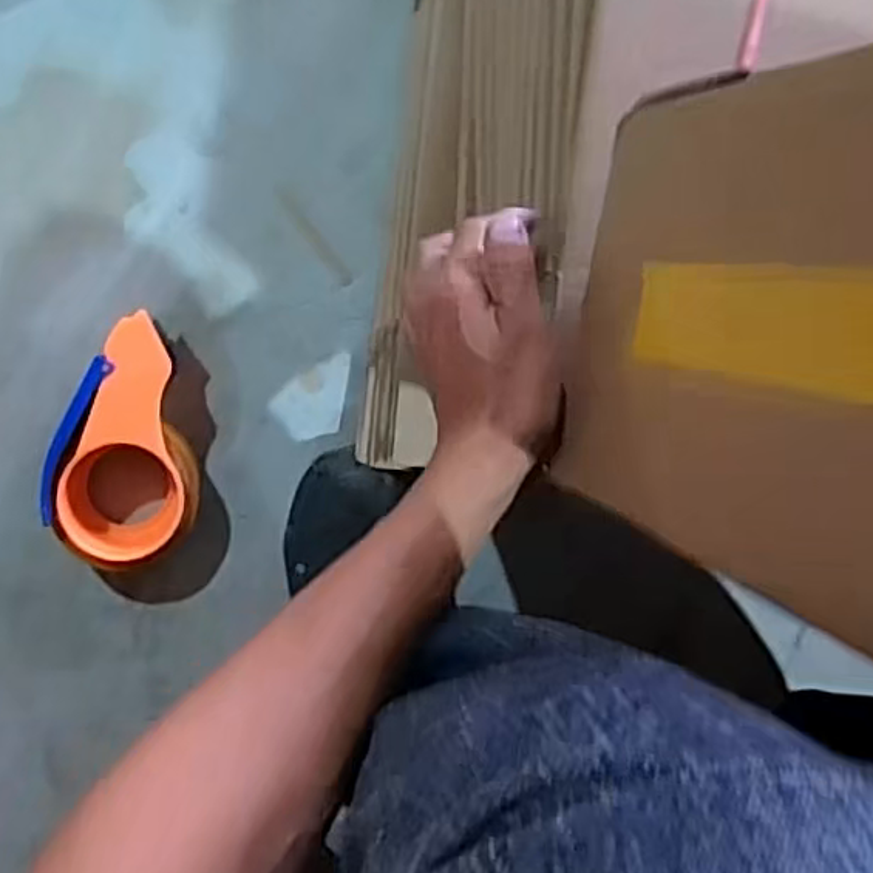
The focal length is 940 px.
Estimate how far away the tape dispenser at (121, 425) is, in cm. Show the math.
Edge pixels: (167, 339), (66, 546)
True size ≈ 15.0 cm
Apparent size = sqrt((167 - 66)^2 + (546 - 339)^2) = 230 px
Depth = focal length * true size / apparent size = 940 * 15.0 / 230 = 61.3 cm
